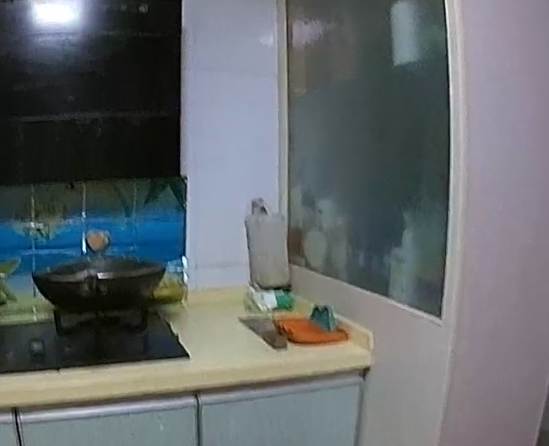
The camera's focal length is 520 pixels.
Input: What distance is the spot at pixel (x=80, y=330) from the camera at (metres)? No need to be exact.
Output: 1.18
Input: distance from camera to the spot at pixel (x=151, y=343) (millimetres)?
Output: 1121
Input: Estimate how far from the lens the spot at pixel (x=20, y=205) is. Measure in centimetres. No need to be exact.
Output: 134
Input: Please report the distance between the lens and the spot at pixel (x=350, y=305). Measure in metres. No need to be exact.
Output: 1.22
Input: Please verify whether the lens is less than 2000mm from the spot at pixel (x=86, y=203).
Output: Yes.
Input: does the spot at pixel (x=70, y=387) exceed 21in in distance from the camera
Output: Yes.
